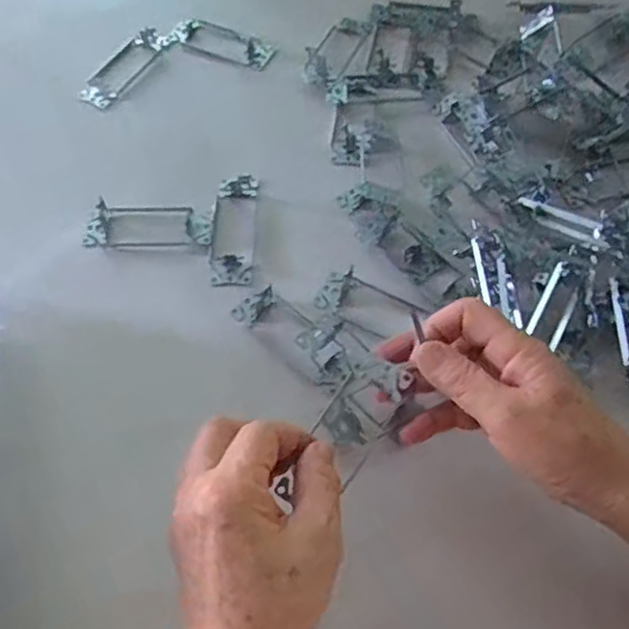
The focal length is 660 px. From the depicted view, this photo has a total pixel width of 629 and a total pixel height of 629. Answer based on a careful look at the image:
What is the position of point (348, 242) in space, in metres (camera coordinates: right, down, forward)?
(0.027, -0.057, 0.530)

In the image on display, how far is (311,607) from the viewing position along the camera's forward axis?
299 mm

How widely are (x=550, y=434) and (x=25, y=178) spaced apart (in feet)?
1.496

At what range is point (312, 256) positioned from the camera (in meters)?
0.527

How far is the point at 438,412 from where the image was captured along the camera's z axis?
42.0cm

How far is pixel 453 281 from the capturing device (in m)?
0.501

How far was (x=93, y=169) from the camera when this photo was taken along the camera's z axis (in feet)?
1.851

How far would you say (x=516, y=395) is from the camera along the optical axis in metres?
0.355

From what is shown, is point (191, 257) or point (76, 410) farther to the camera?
point (191, 257)

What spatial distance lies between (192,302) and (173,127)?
0.179 meters

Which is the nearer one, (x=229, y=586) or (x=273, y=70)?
(x=229, y=586)

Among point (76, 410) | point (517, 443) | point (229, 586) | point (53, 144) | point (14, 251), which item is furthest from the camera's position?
point (53, 144)

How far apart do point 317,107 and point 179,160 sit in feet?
0.435

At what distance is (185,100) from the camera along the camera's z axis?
0.597 metres

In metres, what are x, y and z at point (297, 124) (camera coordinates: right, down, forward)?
(-0.015, -0.168, 0.584)

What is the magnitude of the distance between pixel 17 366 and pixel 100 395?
0.059 metres

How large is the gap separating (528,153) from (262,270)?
9.54 inches

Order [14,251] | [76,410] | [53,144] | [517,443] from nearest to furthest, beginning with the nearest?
[517,443] → [76,410] → [14,251] → [53,144]

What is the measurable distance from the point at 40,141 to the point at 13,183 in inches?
1.90

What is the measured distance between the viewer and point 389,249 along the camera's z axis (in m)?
0.523

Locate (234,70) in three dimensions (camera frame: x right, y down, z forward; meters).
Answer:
(-0.075, -0.226, 0.614)

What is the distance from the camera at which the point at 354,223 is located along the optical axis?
21.23 inches

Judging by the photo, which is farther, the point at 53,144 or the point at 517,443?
the point at 53,144
